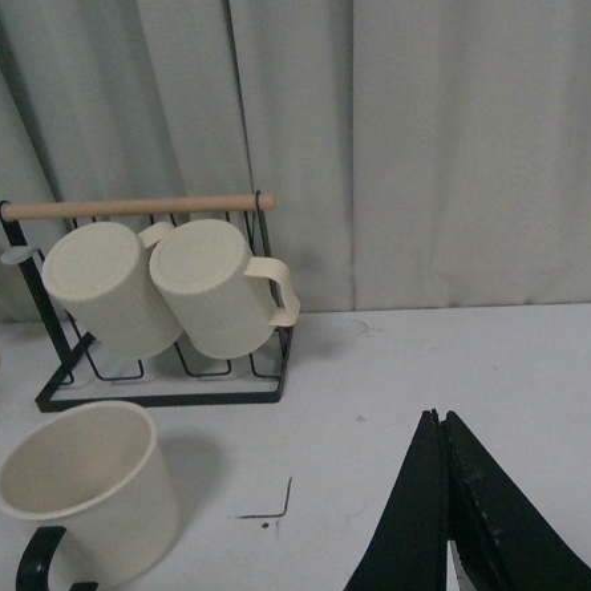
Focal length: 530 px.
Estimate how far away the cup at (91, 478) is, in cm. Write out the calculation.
True size ≈ 12.0 cm
Endpoints: (40, 426), (165, 554)
Apparent size = √((165 − 40)² + (554 − 426)²) = 179 px
Distance from the camera = focal length × true size ÷ apparent size = 530 × 12.0 ÷ 179 = 35.5 cm
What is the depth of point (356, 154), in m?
0.483
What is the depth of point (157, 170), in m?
0.500
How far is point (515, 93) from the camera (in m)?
0.462
